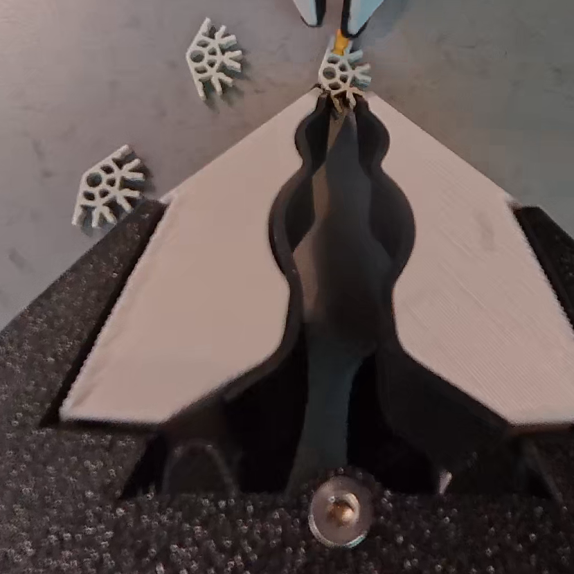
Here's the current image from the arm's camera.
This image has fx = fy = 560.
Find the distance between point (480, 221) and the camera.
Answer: I'd estimate 90 millimeters.
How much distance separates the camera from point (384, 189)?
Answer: Maybe 103 millimeters.
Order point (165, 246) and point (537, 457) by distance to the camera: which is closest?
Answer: point (537, 457)
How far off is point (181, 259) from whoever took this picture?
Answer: Roughly 89 millimeters.
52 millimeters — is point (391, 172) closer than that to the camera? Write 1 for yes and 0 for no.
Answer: 0
